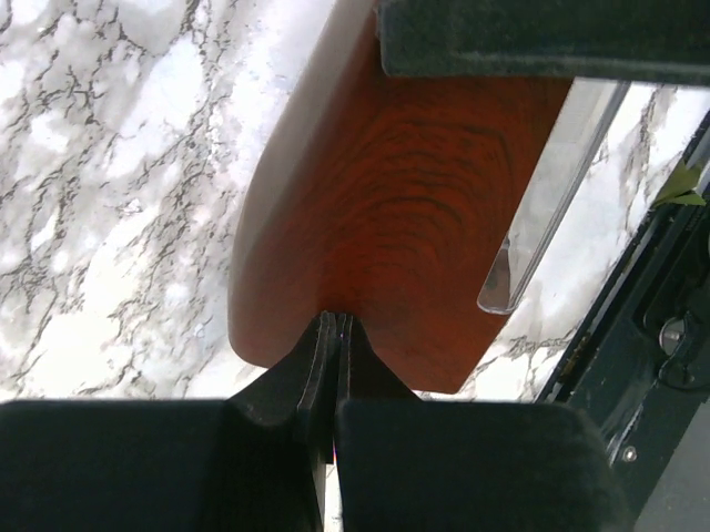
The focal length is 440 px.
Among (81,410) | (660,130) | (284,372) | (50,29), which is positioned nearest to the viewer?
(81,410)

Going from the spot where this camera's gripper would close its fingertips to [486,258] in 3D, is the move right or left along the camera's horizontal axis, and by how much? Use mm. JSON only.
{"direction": "right", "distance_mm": 43}

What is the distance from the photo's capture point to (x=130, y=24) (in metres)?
0.200

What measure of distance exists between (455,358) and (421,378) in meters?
0.017

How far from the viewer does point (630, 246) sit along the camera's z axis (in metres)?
0.315

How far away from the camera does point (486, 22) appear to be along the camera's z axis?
7.2 centimetres

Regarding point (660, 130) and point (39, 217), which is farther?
point (660, 130)

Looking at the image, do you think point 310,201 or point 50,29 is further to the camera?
point 50,29

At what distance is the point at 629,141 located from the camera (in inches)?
11.93

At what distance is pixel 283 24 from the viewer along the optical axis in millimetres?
221

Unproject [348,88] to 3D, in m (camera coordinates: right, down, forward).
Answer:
(-0.002, -0.038, 0.090)

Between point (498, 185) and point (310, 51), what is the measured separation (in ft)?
0.544

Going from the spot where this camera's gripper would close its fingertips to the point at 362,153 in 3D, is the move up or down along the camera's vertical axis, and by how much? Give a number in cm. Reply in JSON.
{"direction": "up", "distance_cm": 4.6}

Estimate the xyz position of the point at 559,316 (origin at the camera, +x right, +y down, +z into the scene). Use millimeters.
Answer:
(139, 31, 300)

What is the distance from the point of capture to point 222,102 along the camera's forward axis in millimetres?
216

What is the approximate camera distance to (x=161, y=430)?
0.107ft

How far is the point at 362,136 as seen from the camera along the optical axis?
98 mm

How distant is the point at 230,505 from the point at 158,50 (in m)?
0.226

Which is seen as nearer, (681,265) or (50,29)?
(50,29)

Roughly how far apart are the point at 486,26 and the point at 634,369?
0.338 meters

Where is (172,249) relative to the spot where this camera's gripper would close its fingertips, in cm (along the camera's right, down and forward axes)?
(-8.6, -3.0, 6.7)

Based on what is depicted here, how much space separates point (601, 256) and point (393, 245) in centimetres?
24.6

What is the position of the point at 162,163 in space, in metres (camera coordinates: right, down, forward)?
(-0.095, -0.053, 0.210)

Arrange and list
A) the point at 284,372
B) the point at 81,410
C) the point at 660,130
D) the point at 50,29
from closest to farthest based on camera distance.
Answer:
the point at 81,410 → the point at 284,372 → the point at 50,29 → the point at 660,130

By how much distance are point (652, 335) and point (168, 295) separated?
33.6 cm

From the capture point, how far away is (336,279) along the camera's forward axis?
133mm

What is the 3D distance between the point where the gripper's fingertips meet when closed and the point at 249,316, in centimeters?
3.1
